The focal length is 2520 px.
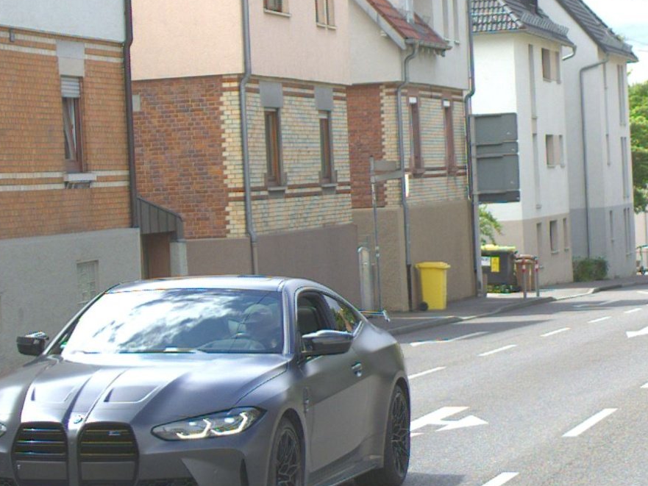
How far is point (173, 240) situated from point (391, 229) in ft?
57.9

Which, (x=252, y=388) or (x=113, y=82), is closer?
(x=252, y=388)

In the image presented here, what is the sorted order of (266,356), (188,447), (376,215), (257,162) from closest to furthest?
(188,447), (266,356), (257,162), (376,215)

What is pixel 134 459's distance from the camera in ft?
42.9

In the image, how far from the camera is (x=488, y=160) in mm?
64395

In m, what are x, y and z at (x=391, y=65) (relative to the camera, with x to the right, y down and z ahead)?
(1.49, -3.89, 55.90)

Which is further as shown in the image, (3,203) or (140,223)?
(140,223)

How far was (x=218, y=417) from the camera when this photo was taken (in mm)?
13180

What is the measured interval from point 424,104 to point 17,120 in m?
25.6

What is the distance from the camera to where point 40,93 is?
3218 cm

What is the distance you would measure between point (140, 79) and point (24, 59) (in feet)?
15.8

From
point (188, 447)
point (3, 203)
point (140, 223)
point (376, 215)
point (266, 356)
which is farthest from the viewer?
point (376, 215)

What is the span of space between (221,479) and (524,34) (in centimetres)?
6496

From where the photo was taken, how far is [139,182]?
36.1m

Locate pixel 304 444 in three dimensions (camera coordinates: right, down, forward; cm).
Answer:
(-11, 109, 1375)

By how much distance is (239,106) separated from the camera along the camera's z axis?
43.0 m

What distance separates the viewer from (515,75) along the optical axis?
77.4m

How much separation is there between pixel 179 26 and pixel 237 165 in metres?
2.55

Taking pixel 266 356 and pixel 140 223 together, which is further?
pixel 140 223

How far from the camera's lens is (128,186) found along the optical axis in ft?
116

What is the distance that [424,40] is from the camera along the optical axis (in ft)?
182

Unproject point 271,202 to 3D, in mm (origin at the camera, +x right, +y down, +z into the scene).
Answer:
(-909, -684, 43041)

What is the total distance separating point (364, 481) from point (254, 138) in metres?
28.1
